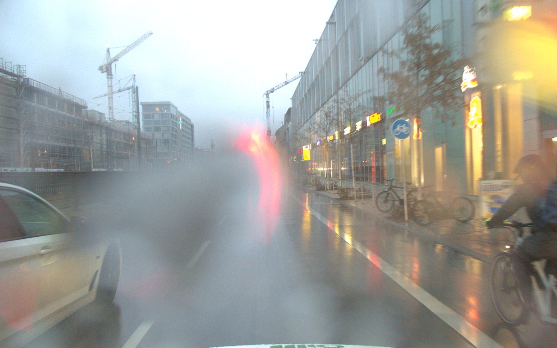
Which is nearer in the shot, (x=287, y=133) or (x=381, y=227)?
(x=381, y=227)

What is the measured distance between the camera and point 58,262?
161 inches

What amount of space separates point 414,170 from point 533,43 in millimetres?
5392

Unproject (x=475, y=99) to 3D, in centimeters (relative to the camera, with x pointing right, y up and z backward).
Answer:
(361, 129, -878)

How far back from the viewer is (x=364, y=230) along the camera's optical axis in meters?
14.0

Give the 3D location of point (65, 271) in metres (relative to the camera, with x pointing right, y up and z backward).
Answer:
(-1.95, -0.86, -4.19)

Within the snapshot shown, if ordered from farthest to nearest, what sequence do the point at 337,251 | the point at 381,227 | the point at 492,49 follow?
1. the point at 337,251
2. the point at 381,227
3. the point at 492,49

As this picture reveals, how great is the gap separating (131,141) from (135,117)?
4.80 m

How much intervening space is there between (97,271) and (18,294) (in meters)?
1.20

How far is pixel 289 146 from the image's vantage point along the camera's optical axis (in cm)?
4257

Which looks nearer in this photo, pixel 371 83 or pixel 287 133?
pixel 371 83

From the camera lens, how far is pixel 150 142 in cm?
5376

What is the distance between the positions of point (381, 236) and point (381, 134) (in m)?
2.90

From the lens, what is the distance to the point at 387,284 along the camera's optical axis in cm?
1370

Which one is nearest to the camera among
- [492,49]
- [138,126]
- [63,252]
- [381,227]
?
[63,252]

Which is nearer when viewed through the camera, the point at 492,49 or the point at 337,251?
the point at 492,49

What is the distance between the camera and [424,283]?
530 inches

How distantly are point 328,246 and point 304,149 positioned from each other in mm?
8590

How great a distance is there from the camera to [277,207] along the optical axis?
1673 inches

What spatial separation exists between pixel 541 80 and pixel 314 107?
33.4 m

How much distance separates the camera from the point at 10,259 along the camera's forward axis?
3394mm

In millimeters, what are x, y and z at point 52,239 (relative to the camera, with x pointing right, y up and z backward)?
(-1891, -532, -3850)

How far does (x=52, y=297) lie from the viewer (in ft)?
13.0
